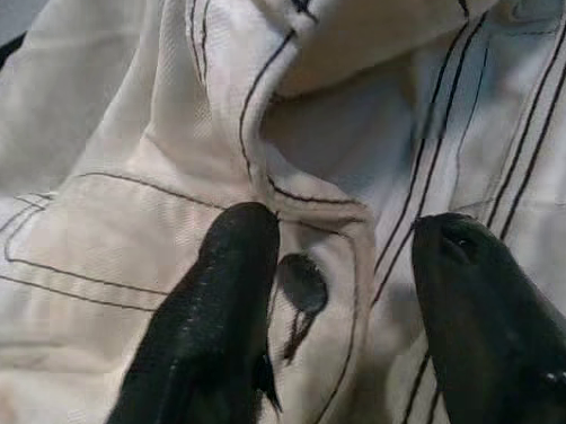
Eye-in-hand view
What is the Euclidean distance between the spot at <157, 346> and the spot at <504, 42>? (Unit: cm) Just the number. -> 12.6
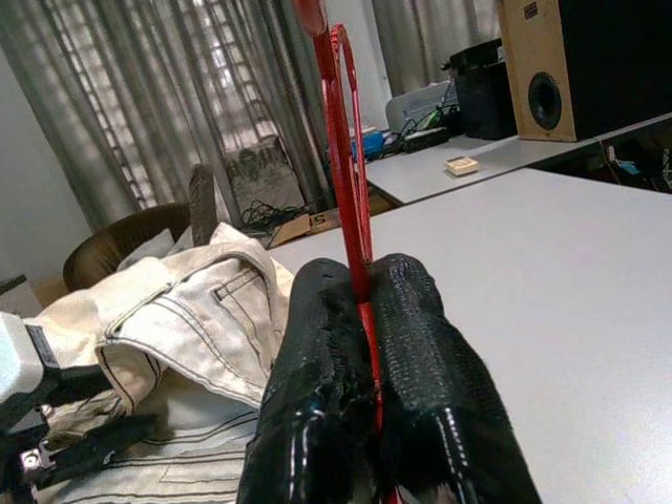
What is the Euclidean distance between the spot at <625, 291> and the spot at <210, 437>? (Unit: cm) Just the number. -> 29.9
